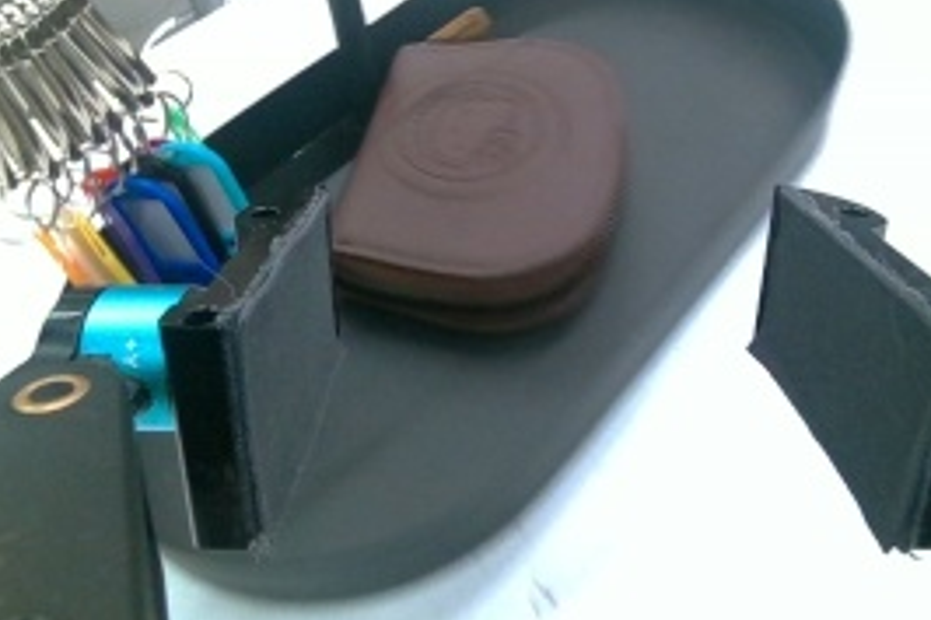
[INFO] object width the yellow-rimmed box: no yellow-rimmed box in view
[INFO] pixel of the brown pouch: (x=477, y=183)
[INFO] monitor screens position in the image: not in the image
